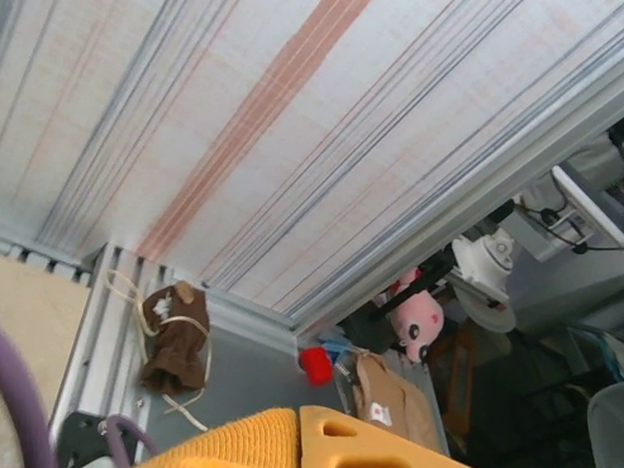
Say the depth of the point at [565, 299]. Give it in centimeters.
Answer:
310.9 cm
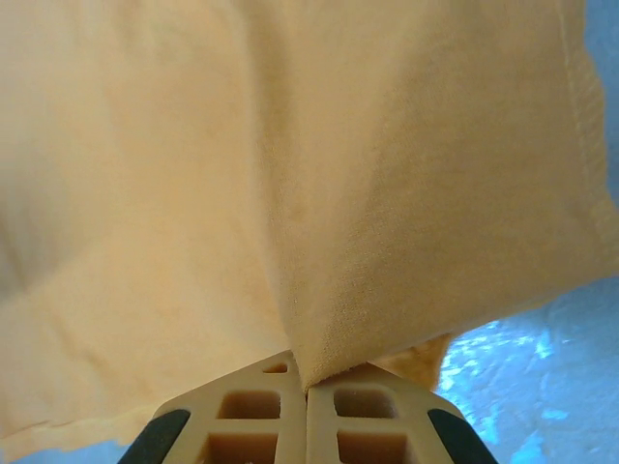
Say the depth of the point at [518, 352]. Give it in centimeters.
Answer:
12.4 cm
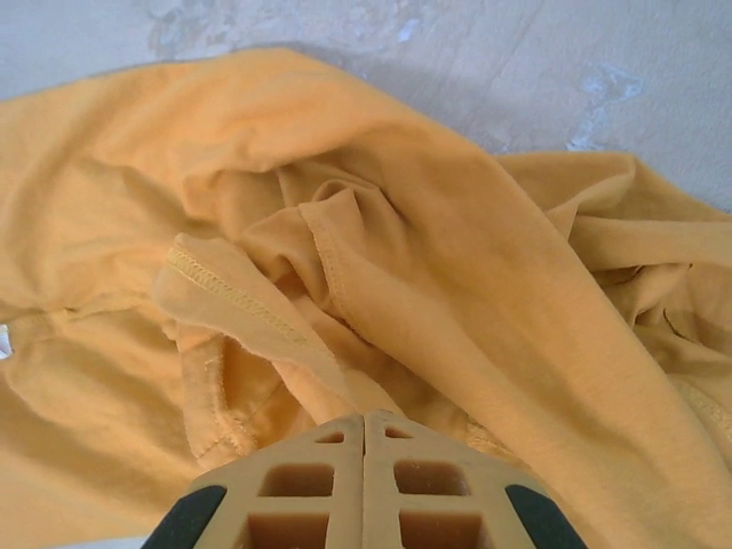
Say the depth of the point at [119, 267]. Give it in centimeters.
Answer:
27.1 cm
